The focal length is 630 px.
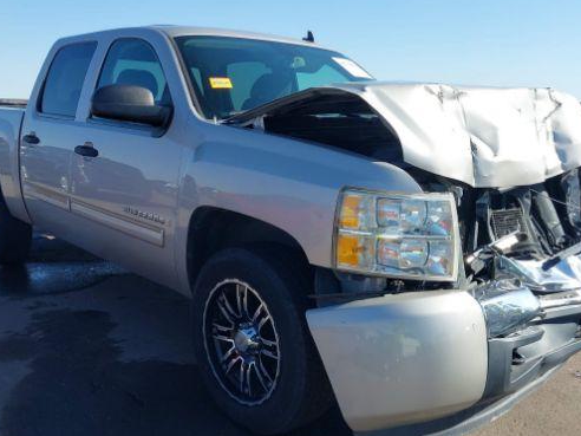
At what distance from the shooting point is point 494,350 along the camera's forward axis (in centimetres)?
236

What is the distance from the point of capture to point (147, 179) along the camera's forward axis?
140 inches

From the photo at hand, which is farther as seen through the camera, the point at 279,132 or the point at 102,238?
the point at 102,238

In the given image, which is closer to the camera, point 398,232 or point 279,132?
point 398,232

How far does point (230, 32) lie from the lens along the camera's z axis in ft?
14.0

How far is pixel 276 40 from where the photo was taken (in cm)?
442

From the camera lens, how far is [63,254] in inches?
264

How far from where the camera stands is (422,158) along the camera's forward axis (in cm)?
247

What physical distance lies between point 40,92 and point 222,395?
319cm

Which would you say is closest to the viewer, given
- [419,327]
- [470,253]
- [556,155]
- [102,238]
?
[419,327]

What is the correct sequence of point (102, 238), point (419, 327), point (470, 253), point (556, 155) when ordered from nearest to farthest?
1. point (419, 327)
2. point (470, 253)
3. point (556, 155)
4. point (102, 238)

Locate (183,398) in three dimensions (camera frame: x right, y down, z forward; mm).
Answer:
(-576, 974, 3375)

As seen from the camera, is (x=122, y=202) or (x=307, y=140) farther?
(x=122, y=202)

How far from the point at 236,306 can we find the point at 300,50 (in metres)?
2.14

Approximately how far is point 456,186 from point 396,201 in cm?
39

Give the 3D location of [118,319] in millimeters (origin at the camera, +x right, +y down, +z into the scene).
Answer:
(-1264, 747, 4615)

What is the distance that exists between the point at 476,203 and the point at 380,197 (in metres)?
0.64

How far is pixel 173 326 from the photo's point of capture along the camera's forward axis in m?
4.50

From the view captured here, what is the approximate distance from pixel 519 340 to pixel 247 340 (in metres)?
1.20

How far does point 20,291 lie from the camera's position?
5268 millimetres

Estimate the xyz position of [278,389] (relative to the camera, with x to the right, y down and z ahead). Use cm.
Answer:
(-5, 74, 274)

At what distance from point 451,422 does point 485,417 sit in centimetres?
18

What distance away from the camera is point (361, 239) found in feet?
7.87
